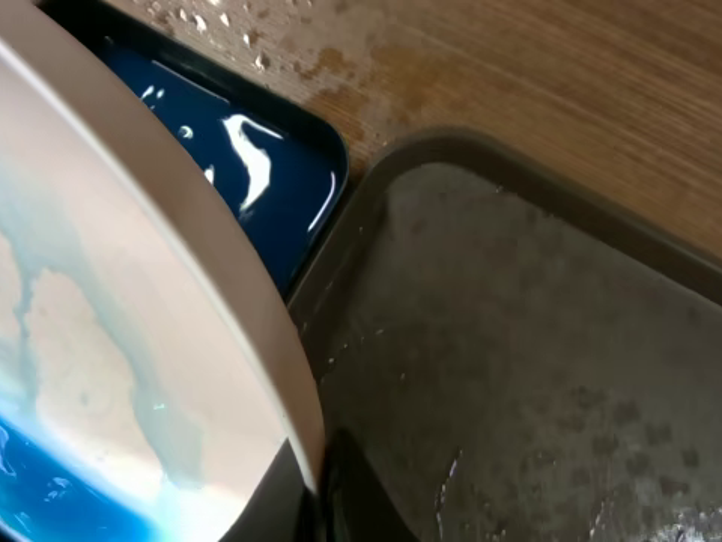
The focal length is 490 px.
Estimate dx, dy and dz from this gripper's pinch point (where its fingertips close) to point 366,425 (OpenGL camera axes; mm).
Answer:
(10, -44, -155)

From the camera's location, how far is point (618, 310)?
0.795 feet

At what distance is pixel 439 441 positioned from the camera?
9.73 inches

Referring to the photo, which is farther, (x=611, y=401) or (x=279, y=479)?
(x=611, y=401)

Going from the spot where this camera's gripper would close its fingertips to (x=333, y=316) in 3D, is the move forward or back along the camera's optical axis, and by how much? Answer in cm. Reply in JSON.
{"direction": "forward", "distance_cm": 15.7}

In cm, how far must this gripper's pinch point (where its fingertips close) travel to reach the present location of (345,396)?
15.9

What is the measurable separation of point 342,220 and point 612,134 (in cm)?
13.9

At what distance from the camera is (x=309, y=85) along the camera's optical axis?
25.8cm

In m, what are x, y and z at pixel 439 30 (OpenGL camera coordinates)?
(0.040, 0.124, -0.254)

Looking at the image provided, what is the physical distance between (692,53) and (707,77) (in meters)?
0.014

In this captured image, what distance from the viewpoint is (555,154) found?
249mm

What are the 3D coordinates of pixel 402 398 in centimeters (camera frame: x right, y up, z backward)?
(2.0, -6.4, -24.9)

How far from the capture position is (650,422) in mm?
241

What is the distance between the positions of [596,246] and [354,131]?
0.132 m

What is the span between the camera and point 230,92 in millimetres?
252

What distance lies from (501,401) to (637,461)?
0.067 metres

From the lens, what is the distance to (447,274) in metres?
0.248

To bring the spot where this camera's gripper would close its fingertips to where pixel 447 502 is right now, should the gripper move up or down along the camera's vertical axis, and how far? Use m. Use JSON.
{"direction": "down", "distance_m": 0.080}

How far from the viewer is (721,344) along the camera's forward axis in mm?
239

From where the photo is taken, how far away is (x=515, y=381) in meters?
0.245

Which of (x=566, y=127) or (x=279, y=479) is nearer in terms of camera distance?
(x=279, y=479)

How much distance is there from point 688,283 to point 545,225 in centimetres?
6.9

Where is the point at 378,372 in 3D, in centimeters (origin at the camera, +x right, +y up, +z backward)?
(0.8, -5.1, -25.0)

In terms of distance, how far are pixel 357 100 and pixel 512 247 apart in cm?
10.9
